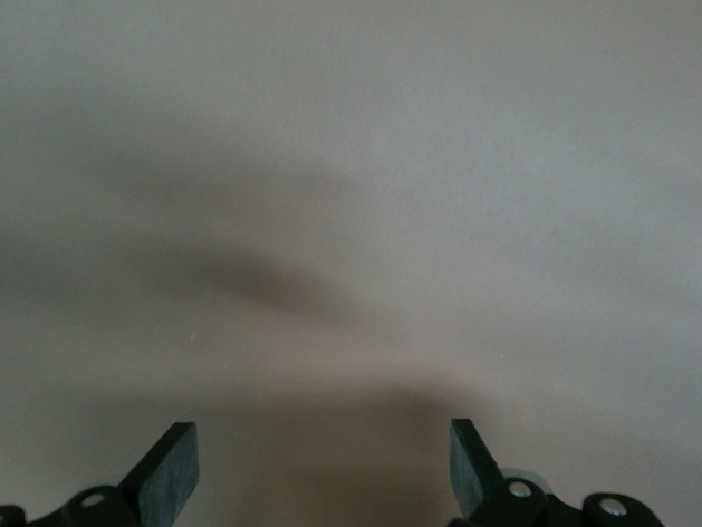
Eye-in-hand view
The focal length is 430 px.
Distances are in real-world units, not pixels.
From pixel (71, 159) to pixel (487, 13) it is 26.6 cm.
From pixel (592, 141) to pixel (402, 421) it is 23.1 cm.
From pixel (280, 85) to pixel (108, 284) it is 17.1 cm.
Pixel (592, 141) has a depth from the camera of 27.4 cm.
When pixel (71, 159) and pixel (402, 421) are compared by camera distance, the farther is pixel (402, 421).
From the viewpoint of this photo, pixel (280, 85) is 26.0 cm away.
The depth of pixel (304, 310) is 29.5 cm.
